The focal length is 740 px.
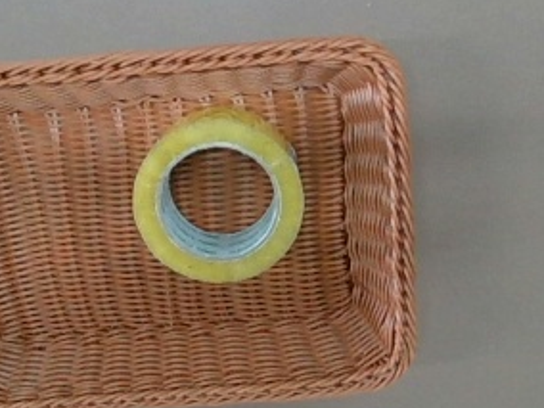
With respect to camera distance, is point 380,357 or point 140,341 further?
point 140,341

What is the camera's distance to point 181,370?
1.706 ft

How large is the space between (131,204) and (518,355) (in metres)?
0.313

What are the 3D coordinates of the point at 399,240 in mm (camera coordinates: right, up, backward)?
(80, -23, -476)

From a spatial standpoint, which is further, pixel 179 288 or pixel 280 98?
pixel 179 288

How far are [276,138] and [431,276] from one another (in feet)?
0.548

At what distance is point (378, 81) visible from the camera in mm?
454

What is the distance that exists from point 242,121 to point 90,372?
8.34 inches

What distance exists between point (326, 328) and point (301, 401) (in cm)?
7.3

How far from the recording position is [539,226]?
1.794 ft

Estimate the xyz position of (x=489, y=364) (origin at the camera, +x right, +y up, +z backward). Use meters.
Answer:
(0.165, -0.122, -0.575)

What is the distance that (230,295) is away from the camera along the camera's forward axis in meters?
0.547

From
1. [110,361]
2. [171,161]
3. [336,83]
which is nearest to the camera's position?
[171,161]

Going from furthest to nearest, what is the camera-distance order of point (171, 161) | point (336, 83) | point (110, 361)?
point (110, 361) > point (336, 83) > point (171, 161)

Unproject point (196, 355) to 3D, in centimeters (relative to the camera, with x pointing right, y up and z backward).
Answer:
(-5.4, -10.7, -53.1)

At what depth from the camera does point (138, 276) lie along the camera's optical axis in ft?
1.773

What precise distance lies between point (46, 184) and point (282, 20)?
200mm

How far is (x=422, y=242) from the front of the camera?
1.793 feet

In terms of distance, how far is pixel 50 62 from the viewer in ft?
1.454

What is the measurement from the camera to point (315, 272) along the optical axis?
544mm

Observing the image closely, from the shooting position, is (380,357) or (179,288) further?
(179,288)

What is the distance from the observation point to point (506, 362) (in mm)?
575

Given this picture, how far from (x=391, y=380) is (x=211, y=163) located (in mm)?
192
